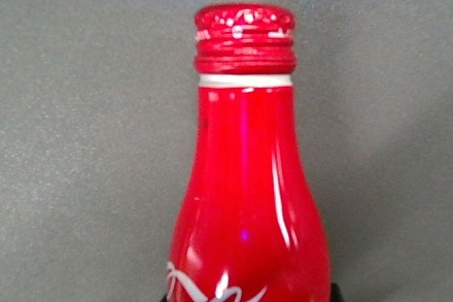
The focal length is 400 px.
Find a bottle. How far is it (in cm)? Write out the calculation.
Position in the image: (250, 279)
Endpoints: (180, 208), (316, 208)
Apparent span = 316 - 180 = 136 px
Physical span ≈ 3.9 cm
Distance = focal length · physical span / apparent span = 400 · 3.9 / 136 = 11.5 cm
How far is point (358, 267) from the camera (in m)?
0.149
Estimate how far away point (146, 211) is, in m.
0.143
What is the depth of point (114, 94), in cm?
13.4
